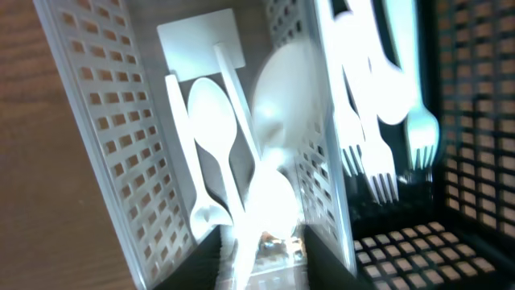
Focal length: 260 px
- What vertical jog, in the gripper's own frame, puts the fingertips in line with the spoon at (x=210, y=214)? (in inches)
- 3.1 inches down
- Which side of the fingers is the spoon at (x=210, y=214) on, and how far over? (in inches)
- 1.6 inches to the left
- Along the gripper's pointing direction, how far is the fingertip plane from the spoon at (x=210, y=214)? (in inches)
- About 4.1 inches
